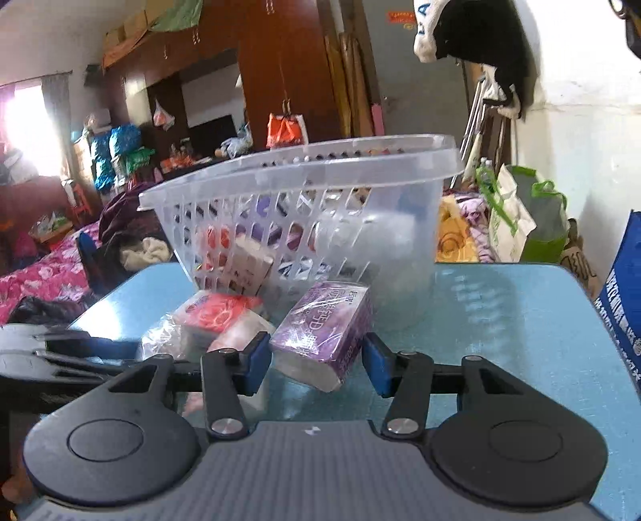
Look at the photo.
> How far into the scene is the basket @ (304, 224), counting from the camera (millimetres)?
191 millimeters.
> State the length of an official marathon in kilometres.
About 42.2 kilometres
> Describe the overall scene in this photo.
A black two-fingered gripper reaches over a light blue table in a cluttered room, with a purple-wrapped pack between its fingers. A translucent white plastic basket and a red and white pack are also on the table. Behind them are dark wooden cabinets, a bright window, and assorted bags and clothes.
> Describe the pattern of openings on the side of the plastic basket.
The side of the basket has rows of small slots forming a grid.
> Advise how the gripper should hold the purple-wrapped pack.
Close the fingers gently on its sides so the soft pack isn't crushed or its plastic wrap torn.
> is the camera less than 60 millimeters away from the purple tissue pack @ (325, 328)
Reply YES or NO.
NO.
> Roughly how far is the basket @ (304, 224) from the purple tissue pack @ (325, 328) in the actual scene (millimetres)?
83 millimeters.
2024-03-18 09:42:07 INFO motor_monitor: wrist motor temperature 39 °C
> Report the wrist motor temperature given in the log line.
The wrist motor temperature is 39 °C.
